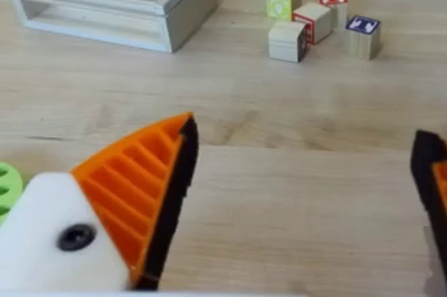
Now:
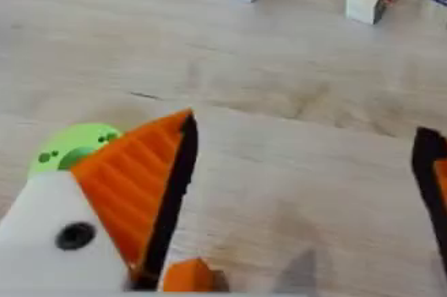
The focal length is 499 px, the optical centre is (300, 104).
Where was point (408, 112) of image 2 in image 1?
[343, 129]
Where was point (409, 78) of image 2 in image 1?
[340, 101]
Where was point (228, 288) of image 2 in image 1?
out of view
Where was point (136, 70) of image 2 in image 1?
[40, 116]
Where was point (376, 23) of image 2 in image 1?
[301, 61]
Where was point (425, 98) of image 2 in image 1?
[359, 116]
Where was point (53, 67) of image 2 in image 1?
out of view
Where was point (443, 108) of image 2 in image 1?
[378, 122]
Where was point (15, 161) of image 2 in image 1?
out of view
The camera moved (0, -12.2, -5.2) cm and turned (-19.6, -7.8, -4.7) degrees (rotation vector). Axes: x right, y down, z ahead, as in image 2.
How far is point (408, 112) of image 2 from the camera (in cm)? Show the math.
Match in image 1: (343, 129)
Lens distortion: small
With the camera's turn undone = (343, 129) rotated by (19.6, 7.8, 4.7) degrees = (422, -41)
Disparity in y = -41 - 112 = -153 px
Pixels from centre = -41 - 104 = -145 px
Depth = (focal length * move down - pixels from centre * move ahead) / disparity = (499 * (-12.2) - (-145) * (-5.2)) / (-153) = (-6087.8 - 754) / (-153) = -6841.8 / (-153) = 44.7 cm
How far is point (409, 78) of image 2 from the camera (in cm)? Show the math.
Match in image 1: (340, 101)
Lens distortion: small
With the camera's turn undone = (340, 101) rotated by (19.6, 7.8, 4.7) degrees = (423, -72)
Disparity in y = -72 - 78 = -150 px
Pixels from centre = -72 - 104 = -176 px
Depth = (focal length * move down - pixels from centre * move ahead) / disparity = (499 * (-12.2) - (-176) * (-5.2)) / (-150) = (-6087.8 - 915.2) / (-150) = -7003 / (-150) = 46.7 cm
